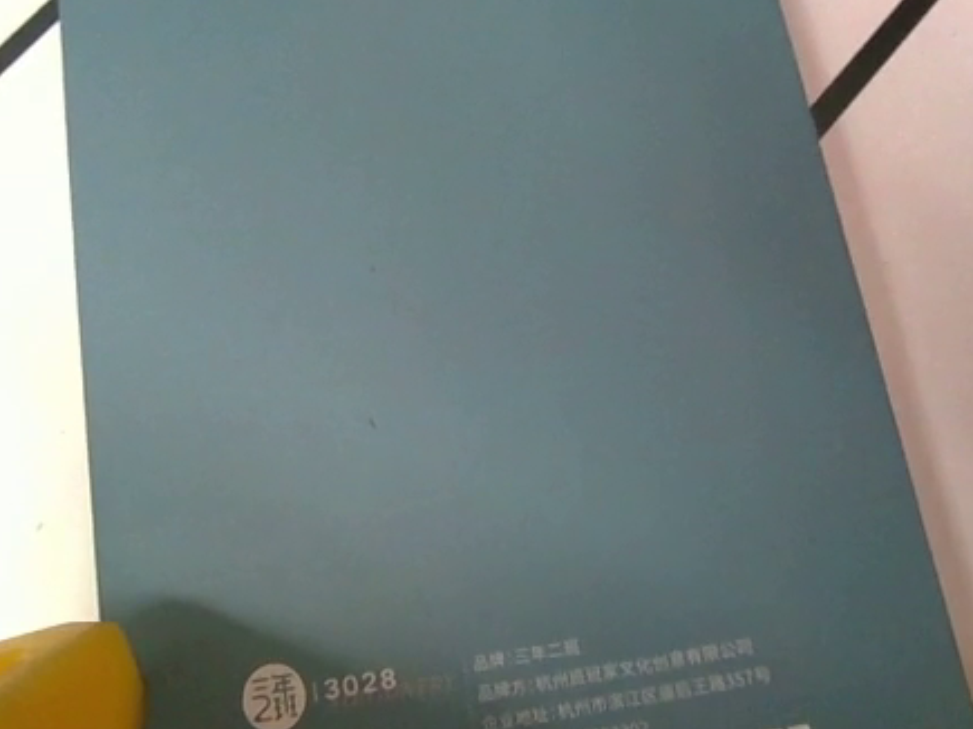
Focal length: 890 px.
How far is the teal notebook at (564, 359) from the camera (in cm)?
10.8
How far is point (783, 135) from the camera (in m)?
0.112
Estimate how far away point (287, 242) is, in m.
0.104
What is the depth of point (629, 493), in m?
0.102
